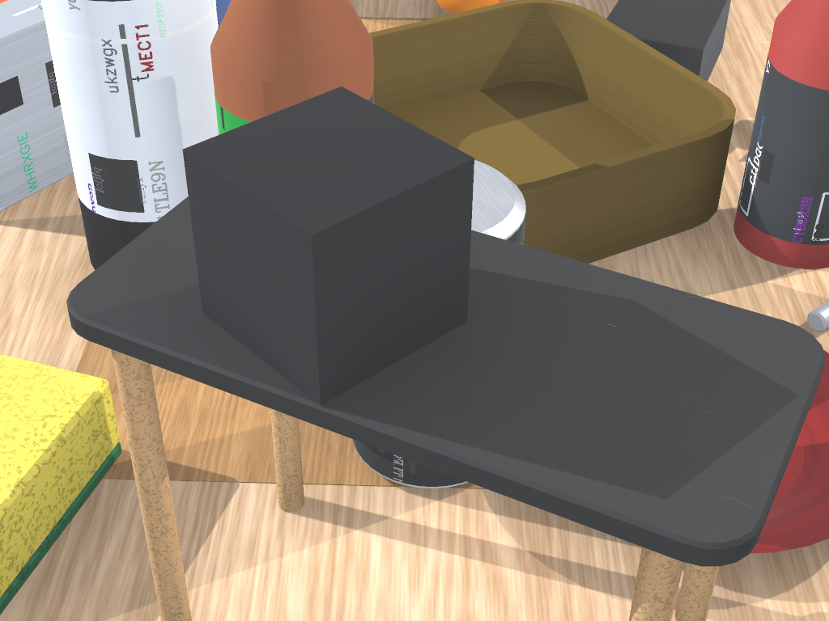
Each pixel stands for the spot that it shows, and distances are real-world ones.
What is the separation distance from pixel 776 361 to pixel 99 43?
0.327 metres

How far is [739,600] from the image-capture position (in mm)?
450

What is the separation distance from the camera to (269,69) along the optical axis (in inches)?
18.81

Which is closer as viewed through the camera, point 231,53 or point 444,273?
point 444,273

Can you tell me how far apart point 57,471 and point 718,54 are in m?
0.536

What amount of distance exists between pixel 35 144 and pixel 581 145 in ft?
1.006

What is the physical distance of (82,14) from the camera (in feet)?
1.684

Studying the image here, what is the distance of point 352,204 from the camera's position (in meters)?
0.291

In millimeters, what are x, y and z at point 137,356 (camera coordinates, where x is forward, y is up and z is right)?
(337, -13, -77)

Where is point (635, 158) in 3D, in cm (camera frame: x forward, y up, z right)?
(59.5, 7.5, 10.8)

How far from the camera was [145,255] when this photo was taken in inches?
14.37

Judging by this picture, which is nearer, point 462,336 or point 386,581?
point 462,336

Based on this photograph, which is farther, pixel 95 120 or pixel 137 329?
pixel 95 120

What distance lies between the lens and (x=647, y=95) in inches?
27.64

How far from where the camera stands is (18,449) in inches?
17.75

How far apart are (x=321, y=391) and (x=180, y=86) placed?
10.73 inches

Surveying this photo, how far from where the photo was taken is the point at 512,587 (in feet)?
1.489
